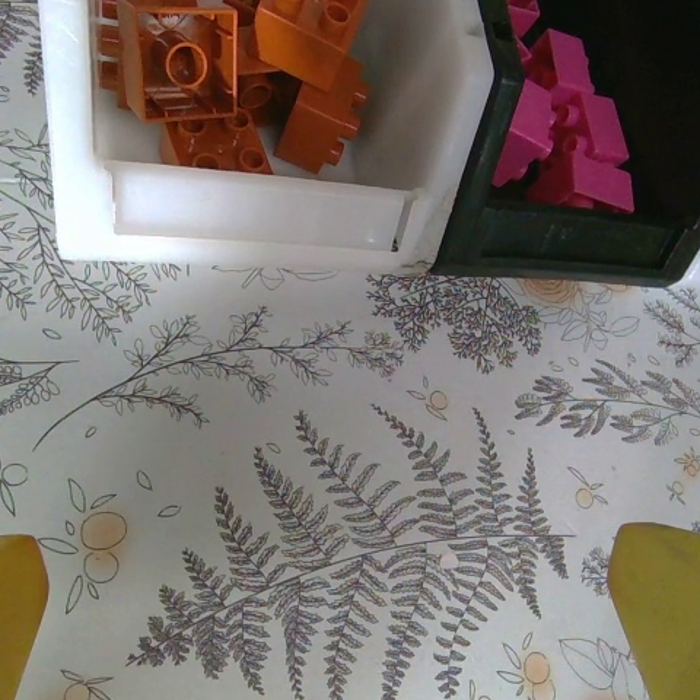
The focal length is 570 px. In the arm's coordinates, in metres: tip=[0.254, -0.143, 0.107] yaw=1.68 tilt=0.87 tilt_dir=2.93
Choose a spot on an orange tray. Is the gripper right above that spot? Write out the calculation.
Orange tray: at (253, 206)
Where the gripper would land: (220, 561)
Offset right in the picture: about -0.005 m (measured in the arm's xy plane; from this camera angle, the point appears right of the landing spot)
Offset up in the picture: about 0.096 m
Picture right, in the arm's axes = (cos(yaw), sin(yaw)) = (cos(1.68), sin(1.68)) = (-0.109, 0.994)
Picture up, in the arm's axes = (-sin(yaw), cos(yaw)) = (-0.994, -0.109)
Move = offset right * picture right + offset up * picture up = -0.005 * (-0.109, 0.994) + 0.096 * (-0.994, -0.109) = (-0.095, -0.015) m
Goal = tip + move = (0.254, -0.143) + (-0.095, -0.015) = (0.159, -0.158) m
Distance to move = sqrt((-0.095)^2 + (-0.015)^2) = 0.096 m
Lined up (within 0.02 m)? 0.096 >= 0.02, so no
